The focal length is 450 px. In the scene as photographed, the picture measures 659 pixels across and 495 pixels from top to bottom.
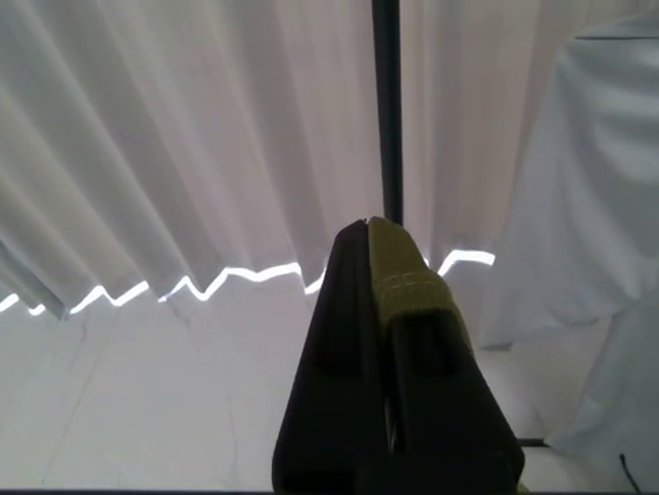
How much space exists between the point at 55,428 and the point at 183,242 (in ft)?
2.135

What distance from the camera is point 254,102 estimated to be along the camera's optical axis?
3.426ft

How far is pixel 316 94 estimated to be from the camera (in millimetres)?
1077

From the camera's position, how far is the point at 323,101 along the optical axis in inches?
42.88

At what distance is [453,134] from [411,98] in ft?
0.544

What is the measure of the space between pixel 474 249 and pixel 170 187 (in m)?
0.978

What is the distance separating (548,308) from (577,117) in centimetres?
31.7

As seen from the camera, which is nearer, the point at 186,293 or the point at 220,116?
the point at 220,116

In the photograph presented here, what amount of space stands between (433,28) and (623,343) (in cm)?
68.5

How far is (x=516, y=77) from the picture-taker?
3.331 feet

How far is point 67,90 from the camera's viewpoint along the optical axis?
1038 millimetres

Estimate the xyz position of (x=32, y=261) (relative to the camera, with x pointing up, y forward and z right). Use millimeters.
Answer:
(-47, 1451, -964)

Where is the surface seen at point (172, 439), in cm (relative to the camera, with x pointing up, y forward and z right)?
(-52.5, 122.6, -43.0)

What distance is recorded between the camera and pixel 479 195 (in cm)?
134.9

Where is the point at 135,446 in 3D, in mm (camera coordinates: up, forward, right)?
(-547, 1230, -534)

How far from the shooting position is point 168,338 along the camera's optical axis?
1453 millimetres

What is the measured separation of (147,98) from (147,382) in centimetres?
82.5

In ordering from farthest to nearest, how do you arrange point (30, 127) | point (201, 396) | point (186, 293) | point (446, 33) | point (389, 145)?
point (186, 293) > point (201, 396) > point (30, 127) > point (446, 33) > point (389, 145)

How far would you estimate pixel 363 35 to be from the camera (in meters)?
0.940

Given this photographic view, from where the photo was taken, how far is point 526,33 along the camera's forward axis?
93.4cm

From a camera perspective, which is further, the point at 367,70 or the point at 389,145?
the point at 367,70

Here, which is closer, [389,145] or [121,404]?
[389,145]

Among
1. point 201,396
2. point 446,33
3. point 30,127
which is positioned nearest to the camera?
point 446,33
